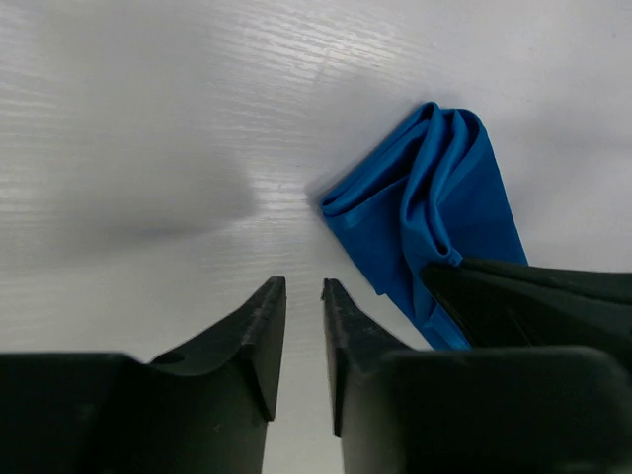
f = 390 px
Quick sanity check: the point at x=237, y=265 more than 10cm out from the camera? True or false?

true

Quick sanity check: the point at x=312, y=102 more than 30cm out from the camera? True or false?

false

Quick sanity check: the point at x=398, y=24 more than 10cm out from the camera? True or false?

true

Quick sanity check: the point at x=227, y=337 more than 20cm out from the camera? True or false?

false

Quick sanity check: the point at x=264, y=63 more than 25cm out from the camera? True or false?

false

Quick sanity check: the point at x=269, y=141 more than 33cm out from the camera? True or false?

false

